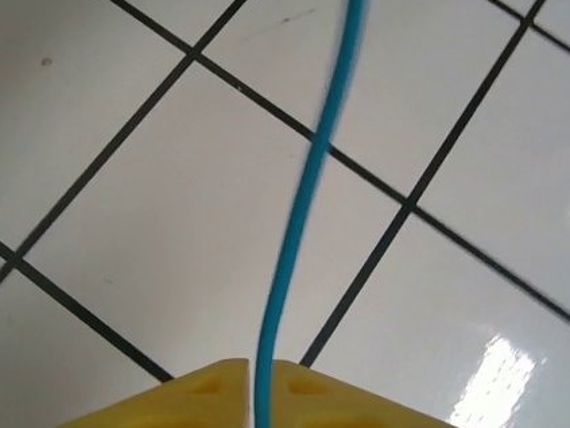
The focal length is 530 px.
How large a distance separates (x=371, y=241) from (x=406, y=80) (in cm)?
6.7

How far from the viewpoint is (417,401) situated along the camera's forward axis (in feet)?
0.608

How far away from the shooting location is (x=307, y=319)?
7.33 inches

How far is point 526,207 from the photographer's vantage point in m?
0.208

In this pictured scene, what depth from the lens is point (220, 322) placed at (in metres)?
0.181

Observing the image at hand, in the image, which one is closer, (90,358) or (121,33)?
(90,358)

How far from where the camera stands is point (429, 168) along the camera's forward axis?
0.206 m

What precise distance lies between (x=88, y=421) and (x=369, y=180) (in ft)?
0.489

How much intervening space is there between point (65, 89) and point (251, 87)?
2.74 inches

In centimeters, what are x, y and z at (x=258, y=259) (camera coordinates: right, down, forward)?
(-1.0, 1.6, 18.8)

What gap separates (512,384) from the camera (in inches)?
7.55

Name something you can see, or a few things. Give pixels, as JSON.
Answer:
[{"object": "blue cable", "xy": [313, 174]}]

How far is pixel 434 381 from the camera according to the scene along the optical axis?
0.188m

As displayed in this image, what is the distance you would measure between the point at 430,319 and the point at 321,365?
0.042m

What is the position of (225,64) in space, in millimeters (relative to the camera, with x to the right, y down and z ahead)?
(-23, -58, 203)

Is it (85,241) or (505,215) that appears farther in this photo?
(505,215)

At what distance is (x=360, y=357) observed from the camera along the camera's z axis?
0.610 feet

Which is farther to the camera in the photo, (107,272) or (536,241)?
(536,241)
